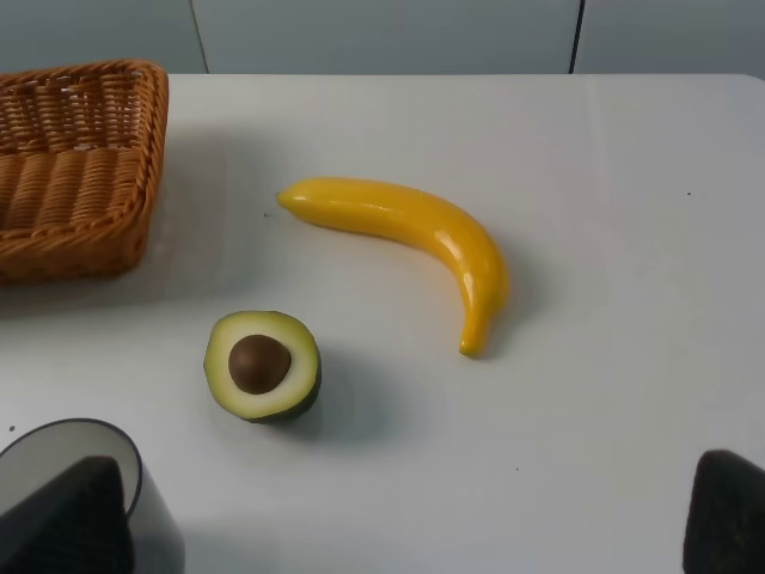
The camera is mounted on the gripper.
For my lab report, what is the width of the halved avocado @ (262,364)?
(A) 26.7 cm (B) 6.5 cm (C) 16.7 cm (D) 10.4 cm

B

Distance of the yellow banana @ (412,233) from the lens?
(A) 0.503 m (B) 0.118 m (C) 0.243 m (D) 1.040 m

A

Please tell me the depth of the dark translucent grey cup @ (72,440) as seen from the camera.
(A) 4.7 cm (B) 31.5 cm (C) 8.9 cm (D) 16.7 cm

B

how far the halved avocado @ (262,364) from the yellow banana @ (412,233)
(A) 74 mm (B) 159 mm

B

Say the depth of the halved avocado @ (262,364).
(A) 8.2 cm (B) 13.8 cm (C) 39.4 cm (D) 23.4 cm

C

